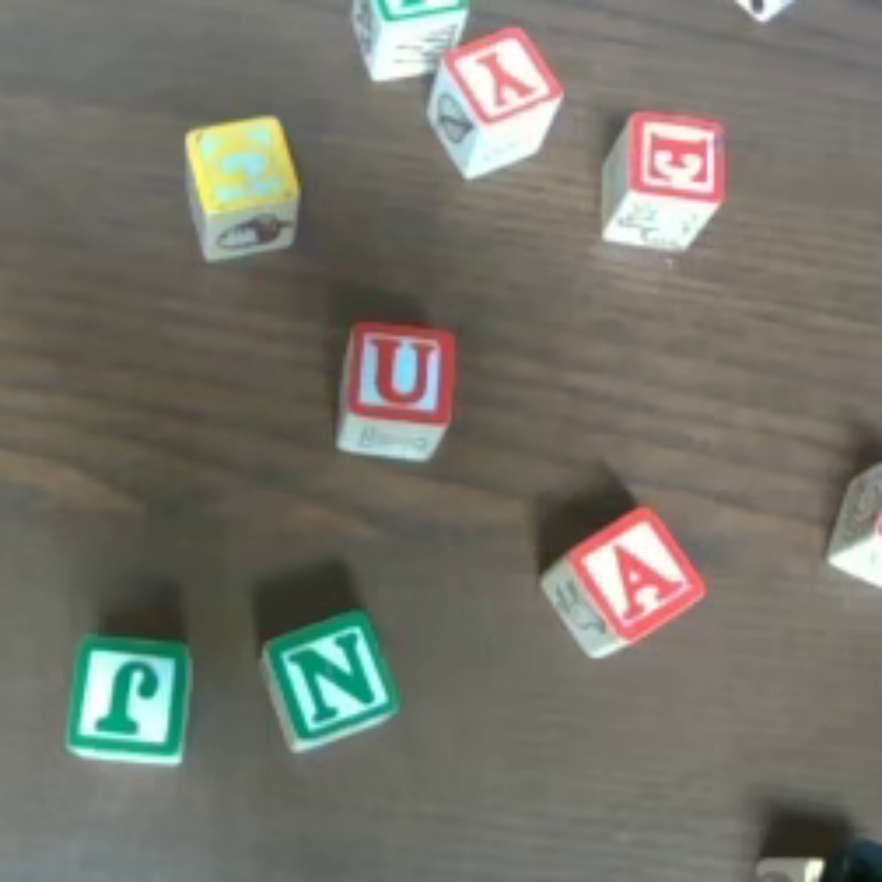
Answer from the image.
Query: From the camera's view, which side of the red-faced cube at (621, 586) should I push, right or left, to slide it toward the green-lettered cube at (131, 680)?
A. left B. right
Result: B.
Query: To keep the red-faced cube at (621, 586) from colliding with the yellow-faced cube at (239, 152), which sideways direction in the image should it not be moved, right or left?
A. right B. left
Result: B.
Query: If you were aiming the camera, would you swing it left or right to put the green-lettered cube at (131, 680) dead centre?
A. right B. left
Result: B.
